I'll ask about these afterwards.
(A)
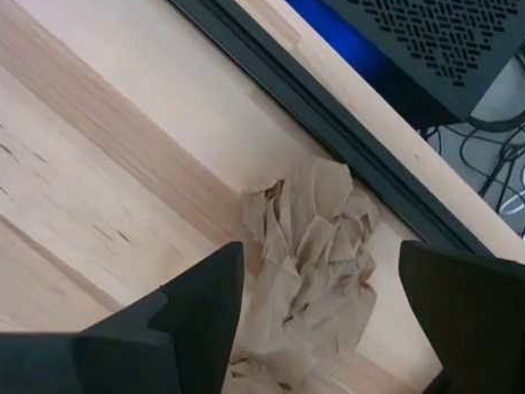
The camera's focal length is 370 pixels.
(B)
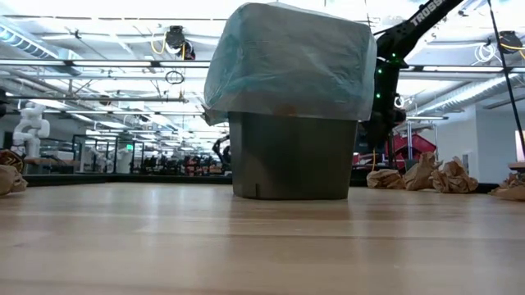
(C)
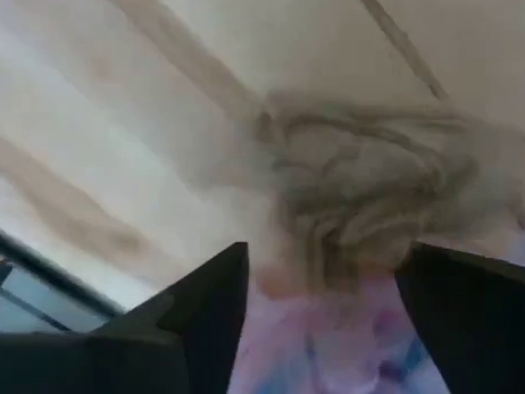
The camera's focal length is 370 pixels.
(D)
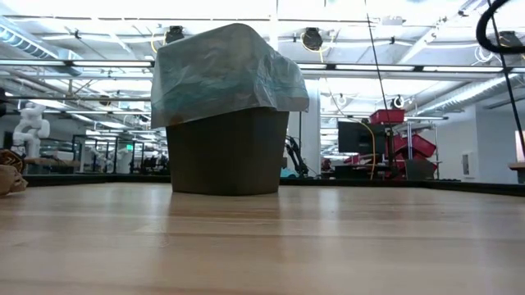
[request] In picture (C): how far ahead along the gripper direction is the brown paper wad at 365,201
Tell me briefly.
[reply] About 0.9 in along the axis.
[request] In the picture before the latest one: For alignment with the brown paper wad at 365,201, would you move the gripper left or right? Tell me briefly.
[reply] The brown paper wad at 365,201? right.
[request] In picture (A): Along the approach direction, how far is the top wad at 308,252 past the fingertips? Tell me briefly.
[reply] Roughly 2.3 in.
